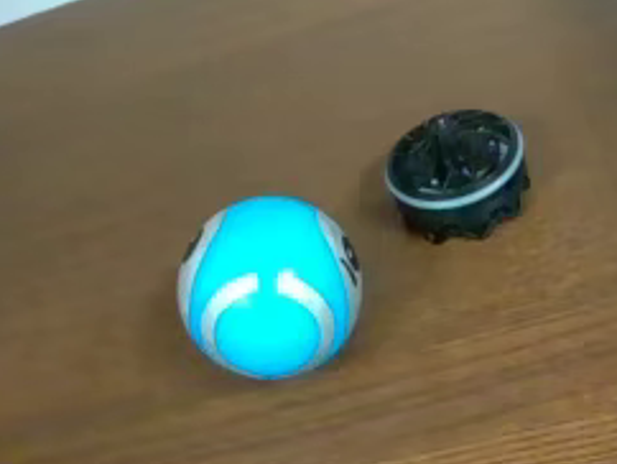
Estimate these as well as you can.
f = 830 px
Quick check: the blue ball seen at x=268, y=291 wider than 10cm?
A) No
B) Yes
A)
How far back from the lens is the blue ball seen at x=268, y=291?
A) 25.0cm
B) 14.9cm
A)
